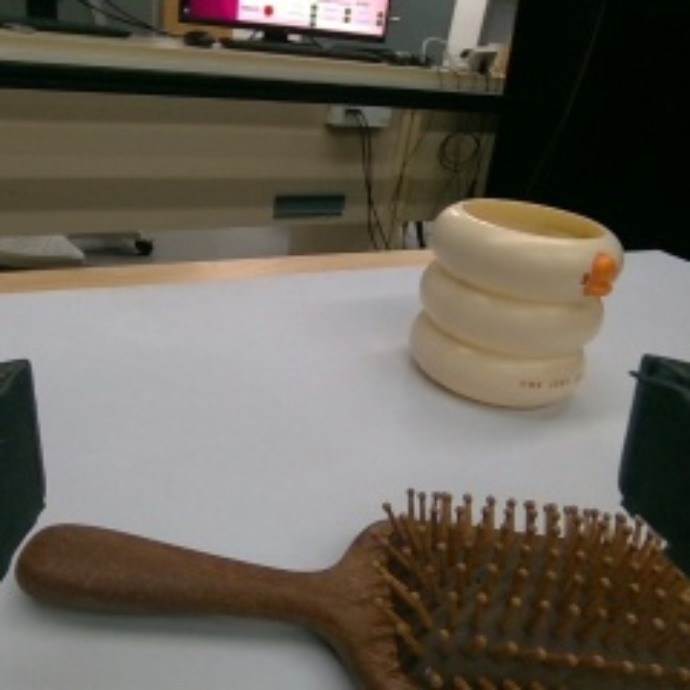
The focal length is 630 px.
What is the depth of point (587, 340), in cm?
34.2
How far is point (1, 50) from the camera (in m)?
1.200
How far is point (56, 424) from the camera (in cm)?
30.0
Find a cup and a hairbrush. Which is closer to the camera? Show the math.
Cup: pixel (516, 303), depth ~ 32.7 cm
Hairbrush: pixel (403, 596), depth ~ 19.3 cm
Depths: 19.3 < 32.7
Closer: hairbrush
